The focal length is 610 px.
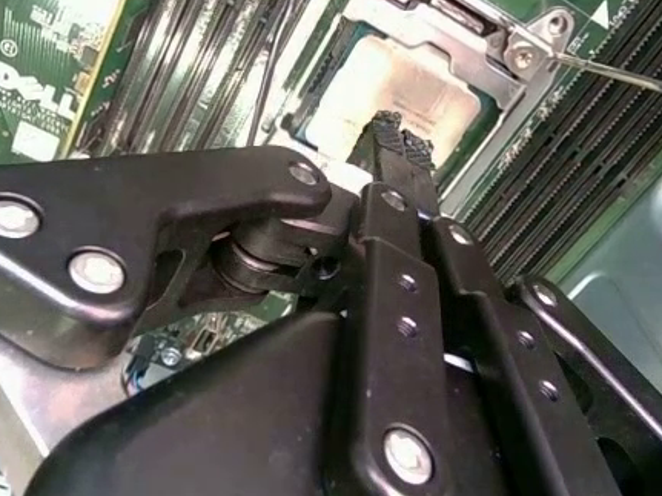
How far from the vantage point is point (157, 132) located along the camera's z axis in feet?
0.626

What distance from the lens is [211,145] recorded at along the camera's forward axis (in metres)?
0.195

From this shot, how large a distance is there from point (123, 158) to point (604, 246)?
6.96 inches

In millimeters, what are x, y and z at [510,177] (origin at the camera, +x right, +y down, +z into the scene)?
(59, -23, 198)

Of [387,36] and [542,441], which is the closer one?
[542,441]

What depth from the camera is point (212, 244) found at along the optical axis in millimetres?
111

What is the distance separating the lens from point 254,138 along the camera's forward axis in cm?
19.2

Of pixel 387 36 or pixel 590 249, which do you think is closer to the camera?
pixel 387 36

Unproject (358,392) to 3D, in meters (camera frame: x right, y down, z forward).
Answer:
(0.003, 0.016, 0.068)

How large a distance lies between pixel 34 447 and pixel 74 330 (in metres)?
0.012

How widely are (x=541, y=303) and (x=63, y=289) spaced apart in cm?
8.7

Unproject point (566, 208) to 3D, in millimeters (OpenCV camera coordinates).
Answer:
(79, -14, 204)

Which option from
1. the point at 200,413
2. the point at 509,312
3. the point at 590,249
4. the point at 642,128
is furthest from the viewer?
the point at 590,249

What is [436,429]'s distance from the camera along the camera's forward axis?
0.068m

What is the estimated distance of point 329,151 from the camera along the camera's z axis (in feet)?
0.619

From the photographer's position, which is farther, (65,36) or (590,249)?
(590,249)

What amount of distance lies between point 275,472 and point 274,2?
14.1cm

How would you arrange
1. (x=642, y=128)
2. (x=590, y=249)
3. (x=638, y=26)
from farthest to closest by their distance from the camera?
1. (x=590, y=249)
2. (x=642, y=128)
3. (x=638, y=26)

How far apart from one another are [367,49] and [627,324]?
0.117 m

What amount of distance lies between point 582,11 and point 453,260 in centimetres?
10.0

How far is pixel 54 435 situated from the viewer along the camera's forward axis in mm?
64

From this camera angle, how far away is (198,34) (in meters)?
0.173

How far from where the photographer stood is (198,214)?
0.297ft
